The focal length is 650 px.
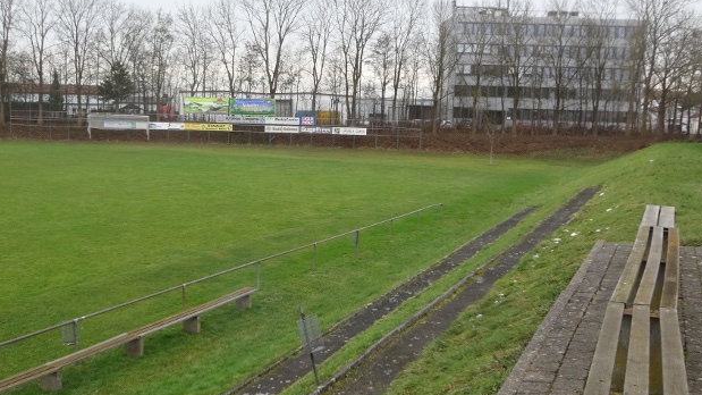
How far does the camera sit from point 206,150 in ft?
172

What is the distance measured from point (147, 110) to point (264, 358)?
6699 centimetres

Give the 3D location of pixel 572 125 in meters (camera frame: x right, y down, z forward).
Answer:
(24.06, -7.84, 74.54)

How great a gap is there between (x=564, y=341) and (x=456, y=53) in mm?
68357

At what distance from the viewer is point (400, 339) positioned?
8997 mm

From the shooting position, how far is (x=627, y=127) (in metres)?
63.6

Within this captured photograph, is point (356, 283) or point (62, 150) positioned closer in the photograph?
point (356, 283)

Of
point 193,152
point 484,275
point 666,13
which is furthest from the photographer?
point 666,13

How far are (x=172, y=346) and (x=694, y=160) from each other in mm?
24787

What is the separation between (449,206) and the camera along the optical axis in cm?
2726

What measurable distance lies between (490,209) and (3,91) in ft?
198

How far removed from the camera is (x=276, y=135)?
62592 mm

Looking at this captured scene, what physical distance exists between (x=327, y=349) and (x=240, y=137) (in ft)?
175

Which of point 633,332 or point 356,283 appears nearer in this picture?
point 633,332

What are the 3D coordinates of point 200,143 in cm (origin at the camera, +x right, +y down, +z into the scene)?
(-1389, -496, 5941)

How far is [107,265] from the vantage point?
15644 millimetres

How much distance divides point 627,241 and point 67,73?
72710 millimetres

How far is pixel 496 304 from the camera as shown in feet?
30.5

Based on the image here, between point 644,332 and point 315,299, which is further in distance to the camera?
point 315,299

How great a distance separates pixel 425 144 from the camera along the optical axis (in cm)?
6048

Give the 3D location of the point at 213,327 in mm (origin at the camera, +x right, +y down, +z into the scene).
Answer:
(-2601, 2461, 12158)

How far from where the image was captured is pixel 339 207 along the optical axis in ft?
86.0

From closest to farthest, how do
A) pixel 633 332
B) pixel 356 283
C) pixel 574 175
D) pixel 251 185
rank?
pixel 633 332 → pixel 356 283 → pixel 251 185 → pixel 574 175
